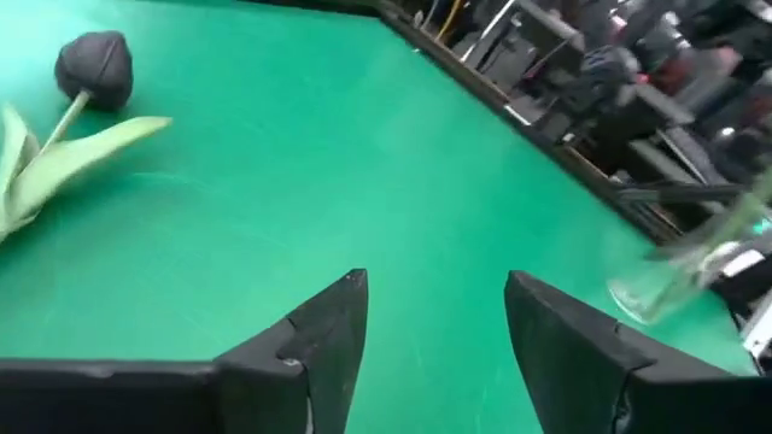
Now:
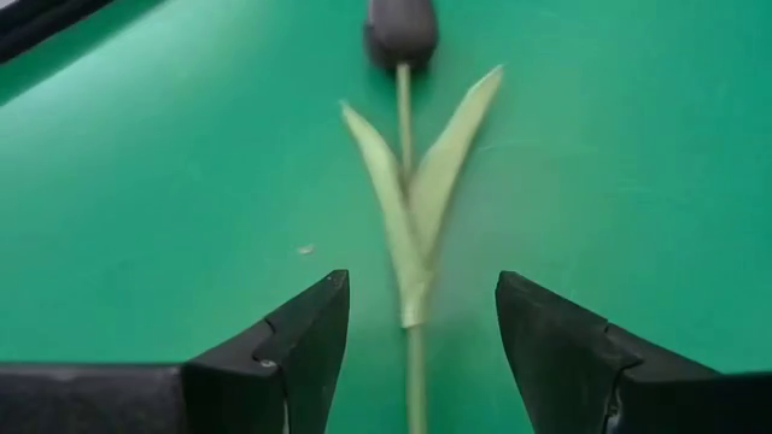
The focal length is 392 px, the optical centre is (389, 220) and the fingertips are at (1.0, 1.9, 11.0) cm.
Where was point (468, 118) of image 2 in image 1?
[122, 137]
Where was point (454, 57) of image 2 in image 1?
[146, 114]
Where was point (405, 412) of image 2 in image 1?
out of view
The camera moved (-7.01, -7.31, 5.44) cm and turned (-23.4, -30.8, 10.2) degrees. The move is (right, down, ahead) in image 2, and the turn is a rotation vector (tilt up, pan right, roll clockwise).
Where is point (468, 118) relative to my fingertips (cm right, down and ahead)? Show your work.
Match in image 1: (122, 137)
Lens distortion: small
With the camera's turn undone = (122, 137) rotated by (23.4, 30.8, -10.2) degrees = (326, 10)
Disparity in x = 326 - 468 = -142 px
Pixels from centre = 326 - 389 = -63 px
Depth = (focal length * move right - pixels from centre * move ahead) / disparity = (392 * (-7.01) - (-63) * 5.44) / (-142) = (-2747.92 - (-342.72)) / (-142) = -2405.2 / (-142) = 16.9 cm
Right of the camera = (x - centre x) * depth / focal length = (468 - 389) * 16.9 / 392 = 3.4 cm
Down from the camera = (y - centre y) * depth / focal length = (118 - 220) * 16.9 / 392 = -4.4 cm
From the fingertips = (right, down, depth) - fingertips = (3.4, -4.4, 16.9) - (1.0, 1.9, 11.0) = (2.4, -6.3, 5.9) cm
Between the fingers? no
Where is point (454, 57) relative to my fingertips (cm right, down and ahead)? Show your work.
Match in image 1: (146, 114)
Lens distortion: small
With the camera's turn undone = (146, 114) rotated by (23.4, 30.8, -10.2) degrees = (336, -22)
Disparity in x = 336 - 454 = -118 px
Pixels from centre = 336 - 389 = -53 px
Depth = (focal length * move right - pixels from centre * move ahead) / disparity = (392 * (-7.01) - (-53) * 5.44) / (-118) = (-2747.92 - (-288.32)) / (-118) = -2459.6 / (-118) = 20.8 cm
Right of the camera = (x - centre x) * depth / focal length = (454 - 389) * 20.8 / 392 = 3.4 cm
Down from the camera = (y - centre y) * depth / focal length = (57 - 220) * 20.8 / 392 = -8.6 cm
From the fingertips = (right, down, depth) - fingertips = (3.4, -8.6, 20.8) - (1.0, 1.9, 11.0) = (2.4, -10.5, 9.8) cm
Between the fingers? no
